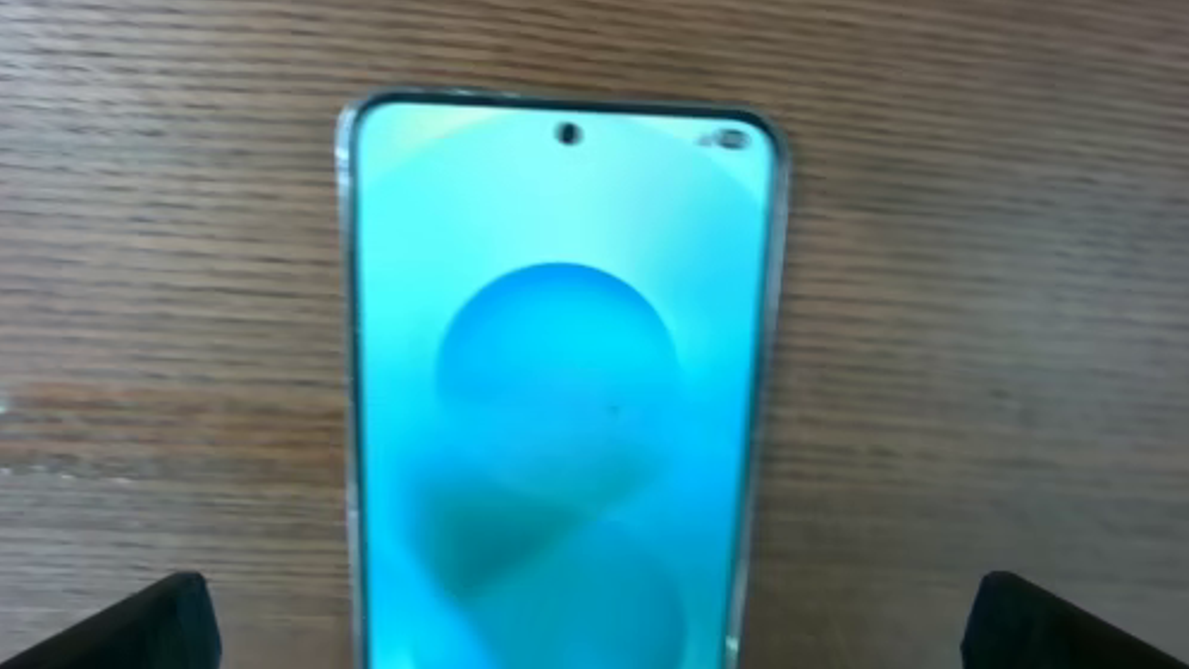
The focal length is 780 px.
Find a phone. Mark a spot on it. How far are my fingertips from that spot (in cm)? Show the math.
Where the fingertips would meet: pixel (590, 615), depth ≈ 9.5 cm
Phone: pixel (562, 221), depth ≈ 13.3 cm
Ahead = object depth - fingertip depth = 13.3 - 9.5 = 3.8 cm
Right of the fingertips ≈ -0.5 cm
Down from the fingertips ≈ -5.4 cm
Total distance = sqrt(ahead^2 + right^2 + down^2) = sqrt(3.8^2 + (-0.5)^2 + (-5.4)^2) = 6.6 cm
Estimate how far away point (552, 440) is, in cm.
14.2
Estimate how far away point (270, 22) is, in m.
0.126
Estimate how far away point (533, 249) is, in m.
0.134
